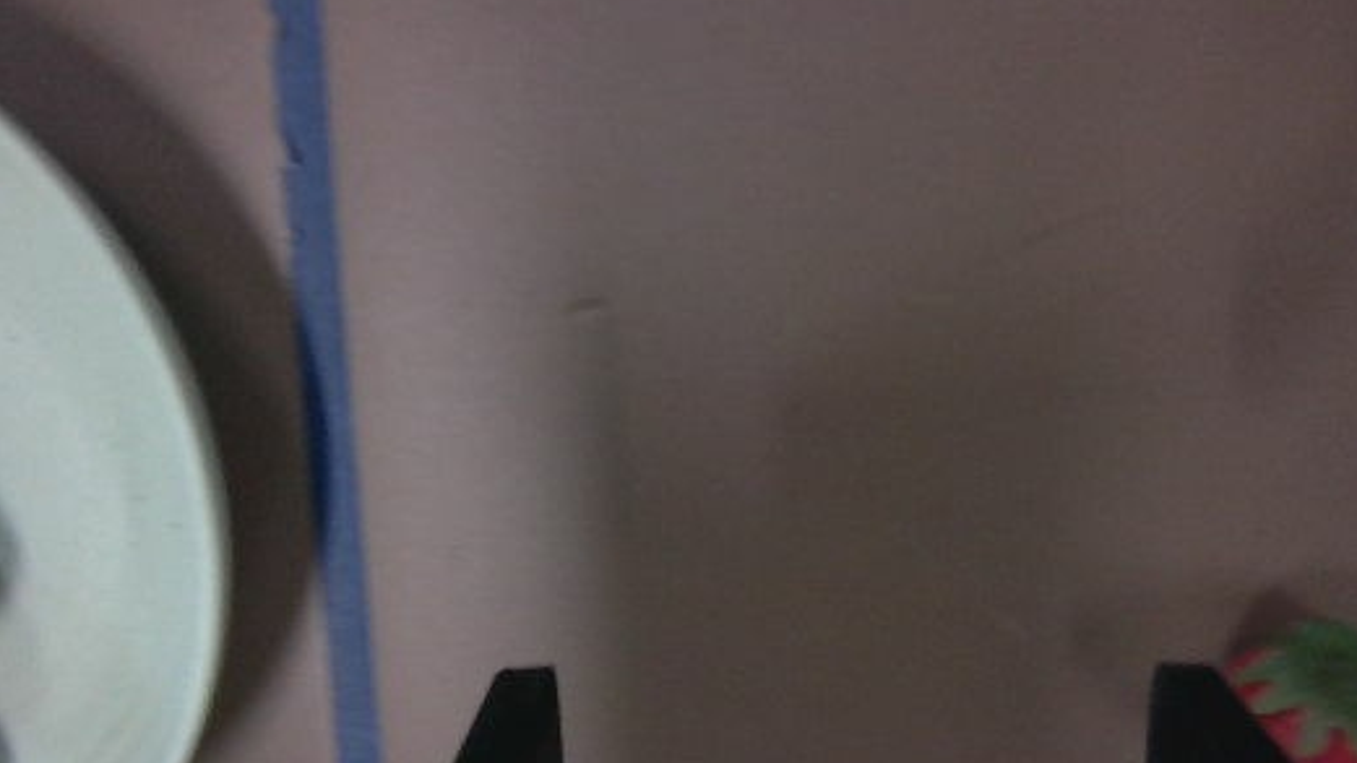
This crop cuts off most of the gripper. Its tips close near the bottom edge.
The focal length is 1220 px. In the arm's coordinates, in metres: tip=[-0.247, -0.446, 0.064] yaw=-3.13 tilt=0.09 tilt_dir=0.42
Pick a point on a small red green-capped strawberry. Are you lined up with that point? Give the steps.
Small red green-capped strawberry: at (1321, 686)
Going straight down, the gripper lands at: (865, 559)
Error right in the image: about 0.075 m
Error up in the image: about -0.015 m
Image right, in the arm's axes = (cos(yaw), sin(yaw)) = (cos(-3.13), sin(-3.13)) = (-1.000, -0.012)
Image up, in the arm's axes = (-sin(yaw), cos(yaw)) = (0.012, -1.000)
Move = error right * image right + error up * image up = 0.075 * (-1.000, -0.012) + (-0.015) * (0.012, -1.000) = (-0.075, 0.014) m
Target = tip + move = (-0.247, -0.446) + (-0.075, 0.014) = (-0.322, -0.432) m
Length of the move = sqrt((-0.075)^2 + 0.014^2) = 0.076 m
Lined up (within 0.02 m)? 0.076 >= 0.02, so no
